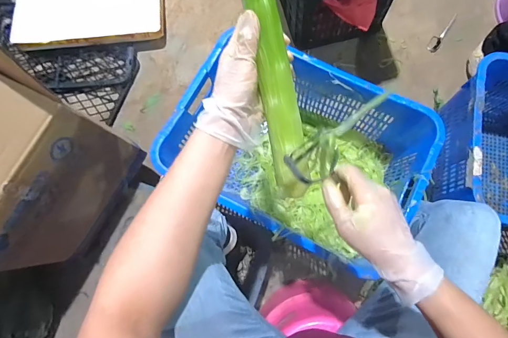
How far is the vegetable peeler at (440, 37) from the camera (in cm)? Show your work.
Edge pixels: (455, 15), (432, 53)
Real size ~ 15.9 cm
Size in pixels = sqrt((455 - 432)**2 + (53 - 15)**2) = 44 px
Focal length ~ 320 px
Distance = focal length * real size / size in pixels = 320 * 15.9 / 44 = 115.6 cm
